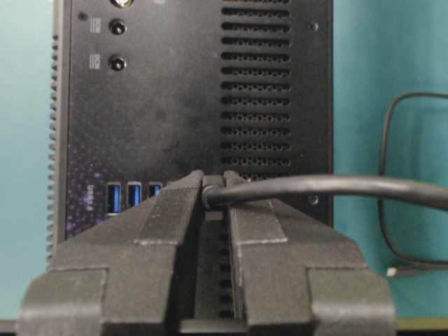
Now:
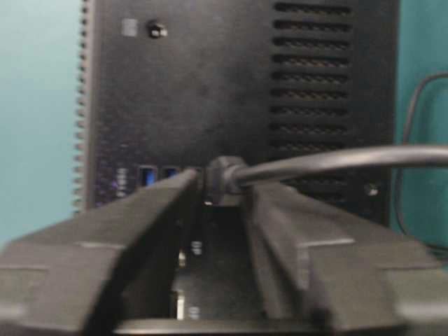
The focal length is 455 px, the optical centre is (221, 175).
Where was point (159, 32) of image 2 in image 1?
[121, 65]
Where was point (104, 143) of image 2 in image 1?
[73, 163]
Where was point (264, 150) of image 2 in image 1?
[217, 165]
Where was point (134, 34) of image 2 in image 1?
[99, 67]
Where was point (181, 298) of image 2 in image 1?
hidden
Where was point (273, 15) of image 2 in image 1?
[220, 48]
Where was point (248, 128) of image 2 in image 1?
[202, 147]
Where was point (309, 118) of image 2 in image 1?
[256, 137]
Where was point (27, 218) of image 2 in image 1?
[12, 236]
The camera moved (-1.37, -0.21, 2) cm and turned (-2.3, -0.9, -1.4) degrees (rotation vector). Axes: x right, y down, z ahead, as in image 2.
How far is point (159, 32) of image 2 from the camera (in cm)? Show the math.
Same point in image 1: (121, 65)
Lens distortion: small
Without the rotation = (121, 65) rotated by (2.3, 0.9, 1.4) degrees = (130, 44)
Shift in x = 130 - 159 = -29 px
Pixels from centre = 130 - 221 = -91 px
Depth = (focal length * move right - pixels from centre * move ahead) / shift = (455 * (-1.37) - (-91) * 2) / (-29) = (-623.35 - (-182)) / (-29) = -441.35 / (-29) = 15.2 cm
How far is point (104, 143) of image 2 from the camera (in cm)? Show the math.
Same point in image 1: (73, 163)
Lens distortion: small
Without the rotation = (73, 163) rotated by (2.3, 0.9, 1.4) degrees = (81, 141)
Shift in x = 81 - 104 = -23 px
Pixels from centre = 81 - 221 = -140 px
Depth = (focal length * move right - pixels from centre * move ahead) / shift = (455 * (-1.37) - (-140) * 2) / (-23) = (-623.35 - (-280)) / (-23) = -343.35 / (-23) = 14.9 cm
